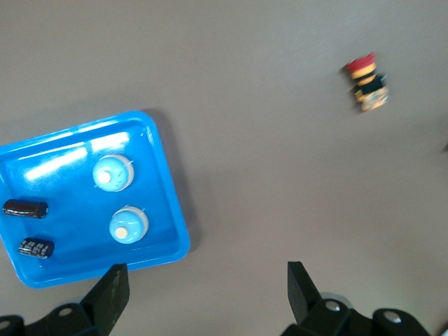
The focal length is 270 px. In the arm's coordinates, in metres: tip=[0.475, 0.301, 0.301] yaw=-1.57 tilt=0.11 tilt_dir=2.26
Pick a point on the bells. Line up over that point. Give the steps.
Bells: at (113, 175)
Going straight down, the gripper lands at: (233, 170)
Offset right in the picture ≈ -0.191 m
Offset up in the picture ≈ 0.000 m
Picture right, in the arm's axes = (cos(yaw), sin(yaw)) = (cos(-1.57), sin(-1.57)) = (0.001, -1.000)
Picture up, in the arm's axes = (-sin(yaw), cos(yaw)) = (1.000, 0.001)
Move = offset right · picture right + offset up · picture up = -0.191 · (0.001, -1.000) + 0.000 · (1.000, 0.001) = (0.000, 0.191) m
New position = tip + move = (0.475, 0.301) + (0.000, 0.191) = (0.475, 0.492) m
Length of the move = √(0.000² + 0.191²) = 0.191 m
Already lined up (within 0.02 m)? 0.191 ≥ 0.02, so no
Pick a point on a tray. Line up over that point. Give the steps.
Tray: at (172, 203)
Going straight down, the gripper lands at: (233, 170)
Offset right in the picture ≈ -0.098 m
Offset up in the picture ≈ -0.049 m
Picture right, in the arm's axes = (cos(yaw), sin(yaw)) = (cos(-1.57), sin(-1.57)) = (0.001, -1.000)
Picture up, in the arm's axes = (-sin(yaw), cos(yaw)) = (1.000, 0.001)
Move = offset right · picture right + offset up · picture up = -0.098 · (0.001, -1.000) + (-0.049) · (1.000, 0.001) = (-0.049, 0.098) m
New position = tip + move = (0.475, 0.301) + (-0.049, 0.098) = (0.426, 0.399) m
Length of the move = √((-0.049)² + 0.098²) = 0.110 m
Already lined up (within 0.02 m)? 0.110 ≥ 0.02, so no
